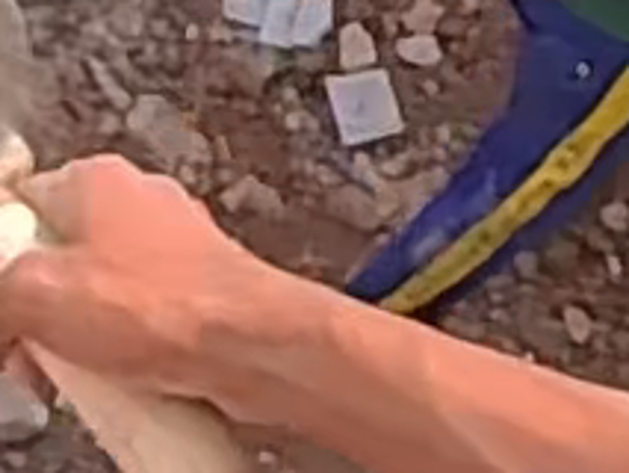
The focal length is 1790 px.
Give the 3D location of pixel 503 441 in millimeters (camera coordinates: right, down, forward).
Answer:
(47, 52, 462)

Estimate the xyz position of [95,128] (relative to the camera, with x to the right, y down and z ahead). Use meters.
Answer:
(-0.337, -0.166, 2.743)

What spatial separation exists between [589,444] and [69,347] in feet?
0.566

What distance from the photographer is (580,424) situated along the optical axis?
457 millimetres

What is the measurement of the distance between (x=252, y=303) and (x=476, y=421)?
87mm

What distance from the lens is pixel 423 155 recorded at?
2.774m

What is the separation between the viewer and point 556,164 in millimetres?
2142

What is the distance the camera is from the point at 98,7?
290.3 cm

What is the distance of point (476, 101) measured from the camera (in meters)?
2.771

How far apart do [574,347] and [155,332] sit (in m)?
2.208

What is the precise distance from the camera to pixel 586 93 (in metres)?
2.051

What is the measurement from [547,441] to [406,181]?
232.4 centimetres

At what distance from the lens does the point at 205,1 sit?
291.2 cm

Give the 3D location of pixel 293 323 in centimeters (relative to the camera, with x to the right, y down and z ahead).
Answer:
(-0.6, 2.5, 51.6)

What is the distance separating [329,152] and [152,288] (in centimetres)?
226.3

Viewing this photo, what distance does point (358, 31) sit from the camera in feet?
9.306

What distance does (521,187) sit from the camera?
2183 millimetres
